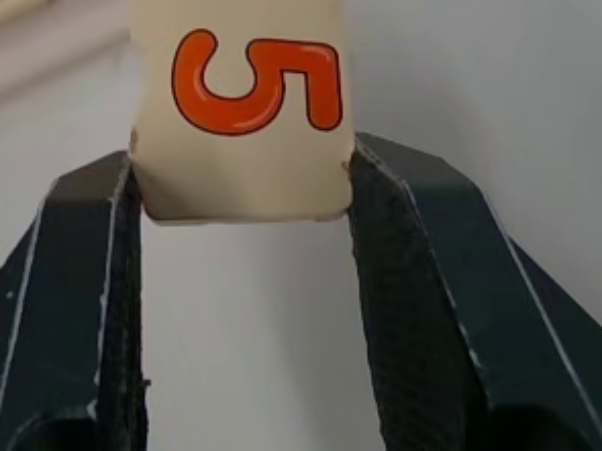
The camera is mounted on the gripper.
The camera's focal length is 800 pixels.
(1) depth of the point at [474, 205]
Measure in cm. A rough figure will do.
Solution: 8 centimeters
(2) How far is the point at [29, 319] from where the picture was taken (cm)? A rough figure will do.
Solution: 7 centimeters
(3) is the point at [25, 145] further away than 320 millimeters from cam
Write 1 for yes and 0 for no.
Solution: 0
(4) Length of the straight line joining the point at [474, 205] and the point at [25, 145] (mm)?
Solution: 92 millimeters
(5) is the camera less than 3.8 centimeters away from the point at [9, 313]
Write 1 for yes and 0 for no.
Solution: 0
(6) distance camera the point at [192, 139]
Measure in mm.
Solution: 95 millimeters
